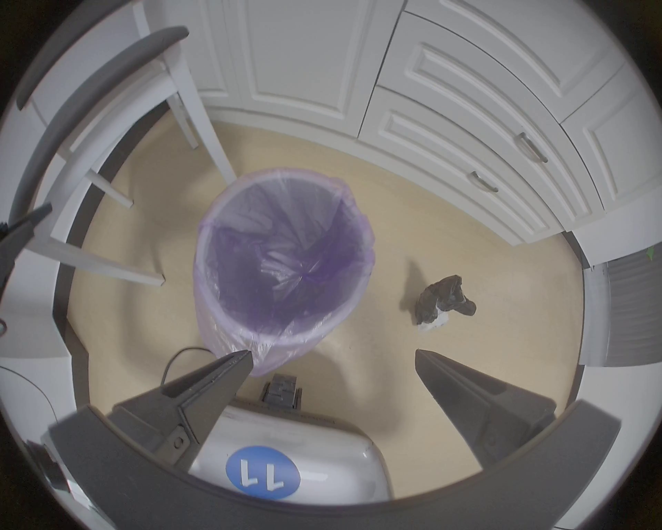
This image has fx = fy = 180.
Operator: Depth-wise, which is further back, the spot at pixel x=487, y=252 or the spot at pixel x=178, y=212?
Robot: the spot at pixel x=487, y=252
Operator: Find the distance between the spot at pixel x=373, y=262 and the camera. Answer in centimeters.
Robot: 22.4 cm
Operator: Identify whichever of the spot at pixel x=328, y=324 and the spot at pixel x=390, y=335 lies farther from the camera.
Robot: the spot at pixel x=390, y=335
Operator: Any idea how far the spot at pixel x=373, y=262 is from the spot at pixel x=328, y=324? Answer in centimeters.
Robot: 9.5 cm
